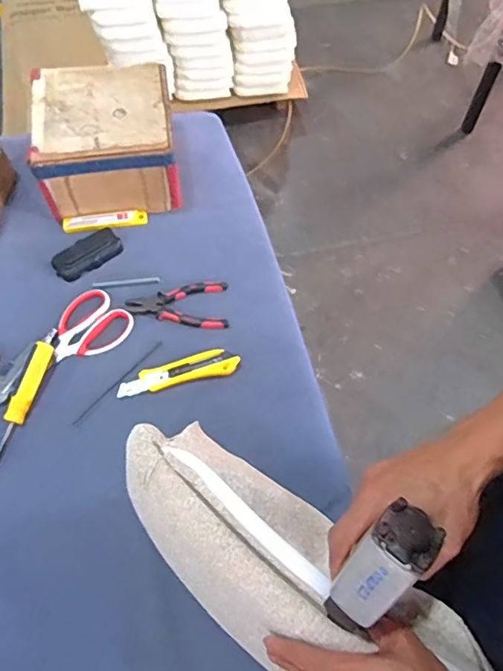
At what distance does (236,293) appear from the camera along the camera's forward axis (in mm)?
797

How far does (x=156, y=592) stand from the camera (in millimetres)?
624

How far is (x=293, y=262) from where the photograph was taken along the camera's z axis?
69.18 inches

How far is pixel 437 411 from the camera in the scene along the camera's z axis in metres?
1.51

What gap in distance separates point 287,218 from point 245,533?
156.3cm

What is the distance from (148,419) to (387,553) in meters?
0.43

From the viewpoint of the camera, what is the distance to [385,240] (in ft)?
5.93

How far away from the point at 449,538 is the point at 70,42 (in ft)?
7.79

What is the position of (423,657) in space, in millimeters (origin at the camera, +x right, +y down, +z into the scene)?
(130, 244, 392)

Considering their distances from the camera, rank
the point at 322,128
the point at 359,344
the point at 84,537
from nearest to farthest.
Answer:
the point at 84,537
the point at 359,344
the point at 322,128

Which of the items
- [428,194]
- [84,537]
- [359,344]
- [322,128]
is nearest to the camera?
[84,537]

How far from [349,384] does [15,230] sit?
3.402ft

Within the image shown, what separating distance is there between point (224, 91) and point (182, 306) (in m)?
1.52

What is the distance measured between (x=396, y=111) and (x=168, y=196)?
1.70 meters

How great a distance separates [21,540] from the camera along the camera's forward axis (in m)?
0.63

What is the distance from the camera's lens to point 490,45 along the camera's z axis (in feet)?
5.21

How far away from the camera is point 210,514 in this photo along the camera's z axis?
0.46 metres

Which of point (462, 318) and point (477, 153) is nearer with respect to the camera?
point (462, 318)

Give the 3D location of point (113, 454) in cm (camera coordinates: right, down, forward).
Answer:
(-18.4, 16.0, 69.1)

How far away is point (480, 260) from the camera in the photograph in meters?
1.76

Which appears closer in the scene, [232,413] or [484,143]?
[232,413]

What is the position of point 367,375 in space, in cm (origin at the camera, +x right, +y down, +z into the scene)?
(35.3, 12.1, 157.8)

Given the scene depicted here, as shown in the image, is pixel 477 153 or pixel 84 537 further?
pixel 477 153
